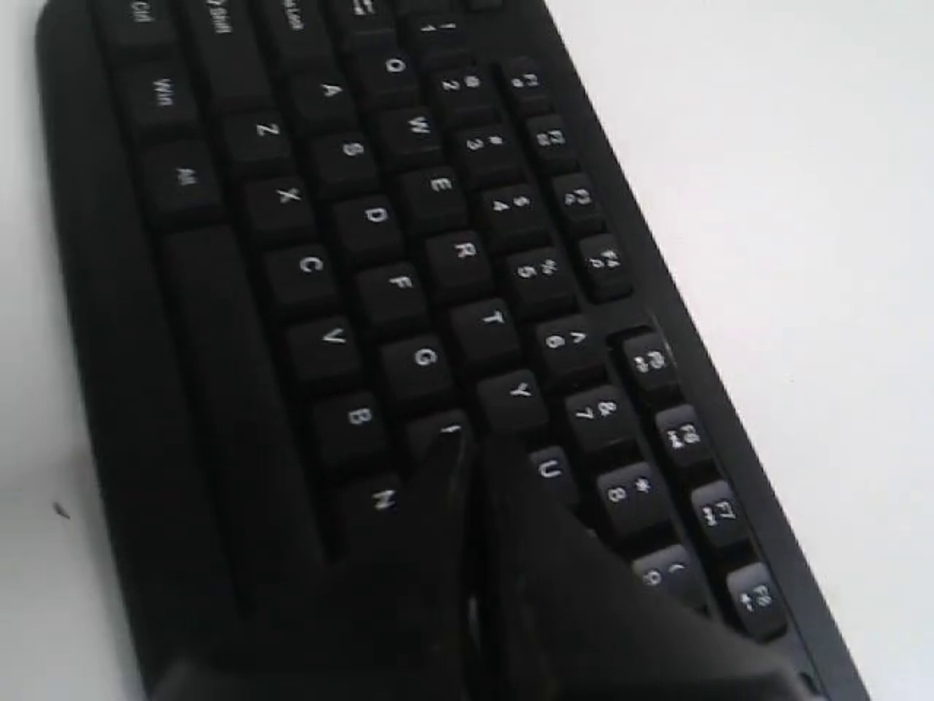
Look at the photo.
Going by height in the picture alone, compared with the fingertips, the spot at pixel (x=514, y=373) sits higher.
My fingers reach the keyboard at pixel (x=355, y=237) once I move 2.7 cm to the left, 3.2 cm up and 6.8 cm forward.
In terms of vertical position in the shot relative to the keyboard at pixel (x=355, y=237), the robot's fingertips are further down.
